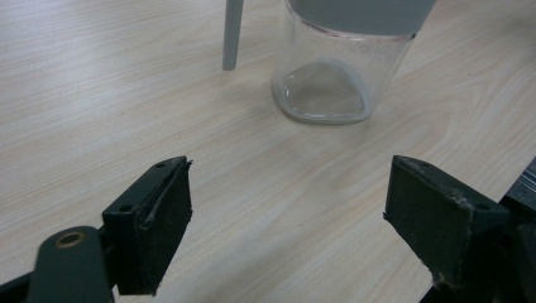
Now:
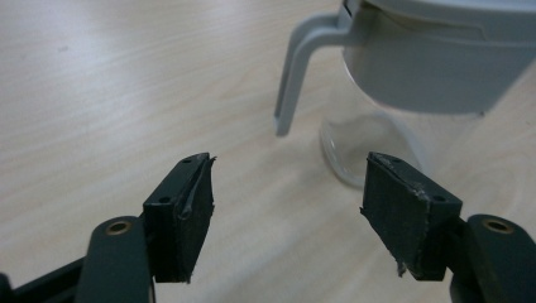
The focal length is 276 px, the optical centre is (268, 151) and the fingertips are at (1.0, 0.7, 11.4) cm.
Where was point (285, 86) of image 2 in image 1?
[230, 26]
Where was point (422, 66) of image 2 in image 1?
out of view
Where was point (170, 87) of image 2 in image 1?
[125, 32]
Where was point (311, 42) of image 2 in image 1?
out of view
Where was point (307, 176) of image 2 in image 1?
[256, 112]
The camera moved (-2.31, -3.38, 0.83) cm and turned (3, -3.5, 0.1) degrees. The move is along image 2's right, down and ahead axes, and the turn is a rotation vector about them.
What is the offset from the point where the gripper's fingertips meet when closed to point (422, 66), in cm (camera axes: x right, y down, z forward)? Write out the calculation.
In image 1: out of view, so can't triangulate
Estimated depth: about 12.3 cm
Right of the camera: about 7.0 cm
Down from the camera: about -3.9 cm
From the fingertips = (right, down, depth) - fingertips = (7.0, -3.9, 12.3) - (1.0, 0.7, 11.4) = (6.0, -4.6, 0.9) cm
Would closing now pinch that exact spot? no
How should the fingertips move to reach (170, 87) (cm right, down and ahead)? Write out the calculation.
In image 1: (125, 32)
Lens distortion: small
Without the rotation = (125, 32) rotated by (-3, 3.5, -0.1) degrees = (148, 52)
Disparity in y = 52 - 87 = -35 px
Pixels from centre = 52 - 151 = -99 px
Depth = (focal length * move down - pixels from centre * move ahead) / disparity = (276 * (-3.38) - (-99) * 0.83) / (-35) = (-932.88 - (-82.17)) / (-35) = -850.71 / (-35) = 24.3 cm
Right of the camera = (x - centre x) * depth / focal length = (170 - 268) * 24.3 / 276 = -8.6 cm
Down from the camera = (y - centre y) * depth / focal length = (87 - 151) * 24.3 / 276 = -5.6 cm
From the fingertips = (right, down, depth) - fingertips = (-8.6, -5.6, 24.3) - (1.0, 0.7, 11.4) = (-9.6, -6.3, 12.9) cm
Would closing now pinch that exact spot? no
